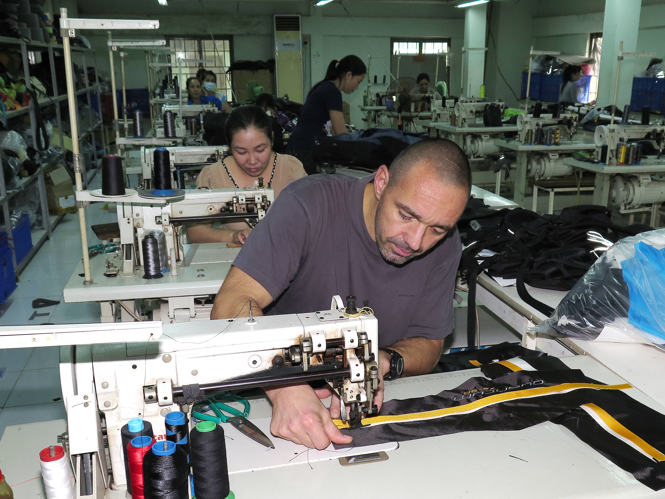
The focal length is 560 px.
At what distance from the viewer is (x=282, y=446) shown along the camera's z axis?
127 centimetres

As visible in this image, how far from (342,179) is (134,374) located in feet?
3.17

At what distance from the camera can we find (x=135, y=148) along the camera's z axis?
7.85m

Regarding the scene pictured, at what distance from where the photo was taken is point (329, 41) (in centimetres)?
1332

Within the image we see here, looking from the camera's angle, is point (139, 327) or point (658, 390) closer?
point (139, 327)

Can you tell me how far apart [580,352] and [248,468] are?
1.13 meters

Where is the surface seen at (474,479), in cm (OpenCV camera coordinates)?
(29, 48, 115)

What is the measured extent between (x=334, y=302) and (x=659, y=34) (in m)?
10.6

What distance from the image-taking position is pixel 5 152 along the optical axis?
512 cm

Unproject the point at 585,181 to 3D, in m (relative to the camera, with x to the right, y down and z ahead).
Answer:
(2.72, -0.73, 5.99)

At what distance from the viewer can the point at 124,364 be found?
1.12 meters

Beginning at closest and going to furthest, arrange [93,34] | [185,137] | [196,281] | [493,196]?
[196,281], [493,196], [185,137], [93,34]

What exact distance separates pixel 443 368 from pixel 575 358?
44 centimetres

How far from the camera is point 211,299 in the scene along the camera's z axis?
2.64 meters

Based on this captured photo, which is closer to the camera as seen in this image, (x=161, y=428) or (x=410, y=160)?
(x=161, y=428)

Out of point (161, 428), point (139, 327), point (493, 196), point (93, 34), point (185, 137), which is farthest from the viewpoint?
point (93, 34)

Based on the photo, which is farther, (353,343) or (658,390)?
(658,390)

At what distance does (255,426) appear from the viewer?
1.36m

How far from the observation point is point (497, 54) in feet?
44.2

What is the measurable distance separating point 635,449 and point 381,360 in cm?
63

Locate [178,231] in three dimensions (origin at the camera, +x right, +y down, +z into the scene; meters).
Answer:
(-0.75, -0.09, 2.71)

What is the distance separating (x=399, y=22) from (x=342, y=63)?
9.71 metres

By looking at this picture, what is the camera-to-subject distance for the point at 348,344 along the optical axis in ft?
4.05
